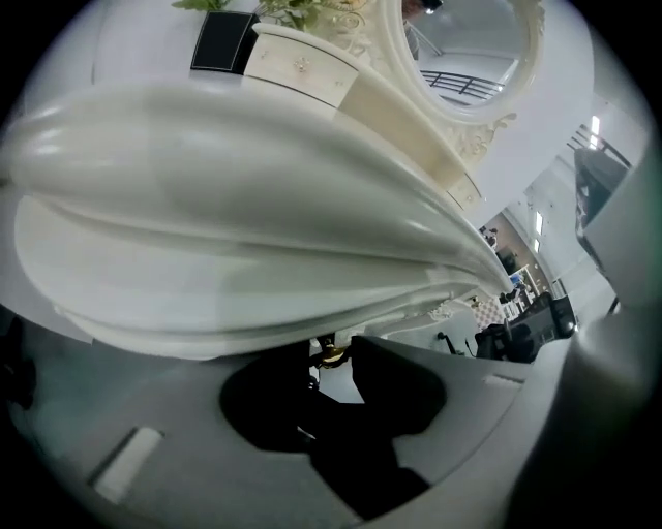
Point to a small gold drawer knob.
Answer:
(331, 354)

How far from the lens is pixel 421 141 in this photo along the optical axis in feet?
1.027

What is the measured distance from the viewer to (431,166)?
39.0 centimetres

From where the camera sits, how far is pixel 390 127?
306mm

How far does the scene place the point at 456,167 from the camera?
332 millimetres
